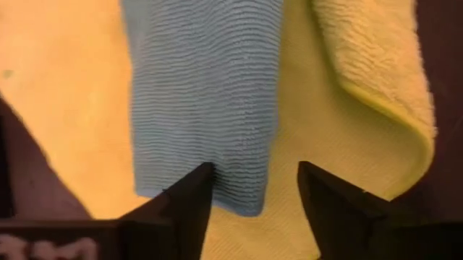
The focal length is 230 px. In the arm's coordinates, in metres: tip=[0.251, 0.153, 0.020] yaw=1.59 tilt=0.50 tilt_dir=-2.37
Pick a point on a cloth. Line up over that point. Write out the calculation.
Cloth: pixel (205, 42)
Going straight down, the gripper lands at: (255, 169)
Gap right in the image ≈ -0.020 m
Gap up in the image ≈ 0.058 m
Image right, in the arm's axes = (cos(yaw), sin(yaw)) = (cos(1.59), sin(1.59)) = (-0.019, 1.000)
Image up, in the arm's axes = (-sin(yaw), cos(yaw)) = (-1.000, -0.019)
Move = gap right × image right + gap up × image up = -0.020 × (-0.019, 1.000) + 0.058 × (-1.000, -0.019) = (-0.058, -0.021) m
Goal = tip + move = (0.251, 0.153) + (-0.058, -0.021) = (0.193, 0.132) m
Distance to move = √((-0.058)² + (-0.021)²) = 0.062 m
Already lined up (within 0.02 m)? 0.062 ≥ 0.02, so no
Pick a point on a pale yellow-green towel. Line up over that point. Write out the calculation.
Pale yellow-green towel: pixel (356, 127)
Going straight down, the gripper lands at: (255, 169)
Gap right in the image ≈ 0.045 m
Gap up in the image ≈ 0.020 m
Image right, in the arm's axes = (cos(yaw), sin(yaw)) = (cos(1.59), sin(1.59)) = (-0.019, 1.000)
Image up, in the arm's axes = (-sin(yaw), cos(yaw)) = (-1.000, -0.019)
Move = gap right × image right + gap up × image up = 0.045 × (-0.019, 1.000) + 0.020 × (-1.000, -0.019) = (-0.021, 0.045) m
Goal = tip + move = (0.251, 0.153) + (-0.021, 0.045) = (0.230, 0.198) m
Distance to move = √((-0.021)² + 0.045²) = 0.050 m
Already lined up (within 0.02 m)? 0.050 ≥ 0.02, so no
